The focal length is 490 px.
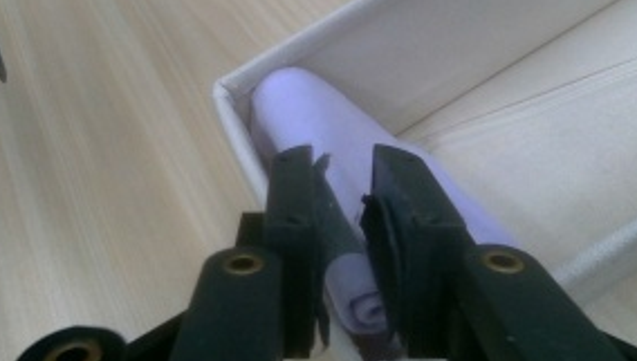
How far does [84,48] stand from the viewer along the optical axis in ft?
1.001

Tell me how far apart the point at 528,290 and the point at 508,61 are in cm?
19.7

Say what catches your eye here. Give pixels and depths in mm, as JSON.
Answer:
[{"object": "rolled cloth", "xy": [328, 124], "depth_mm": 128}]

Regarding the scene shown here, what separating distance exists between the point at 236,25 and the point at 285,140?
19.2 cm

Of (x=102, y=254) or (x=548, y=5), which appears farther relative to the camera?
(x=102, y=254)

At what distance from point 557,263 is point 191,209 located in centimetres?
16.8

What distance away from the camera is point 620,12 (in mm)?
245

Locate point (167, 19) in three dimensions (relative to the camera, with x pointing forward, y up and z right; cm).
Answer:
(30.4, 10.4, -9.7)

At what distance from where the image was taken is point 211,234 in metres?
0.238

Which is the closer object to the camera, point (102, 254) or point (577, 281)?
point (577, 281)

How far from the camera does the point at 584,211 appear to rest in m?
0.211

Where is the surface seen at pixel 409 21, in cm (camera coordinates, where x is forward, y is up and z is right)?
(17.3, 5.7, 3.2)

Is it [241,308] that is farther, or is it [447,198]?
[447,198]

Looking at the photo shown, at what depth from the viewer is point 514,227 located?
213mm

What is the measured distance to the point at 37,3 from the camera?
33.1 centimetres

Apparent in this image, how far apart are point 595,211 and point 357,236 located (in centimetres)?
16.0

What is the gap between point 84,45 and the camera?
0.306 metres

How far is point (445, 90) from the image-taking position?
22.7 cm
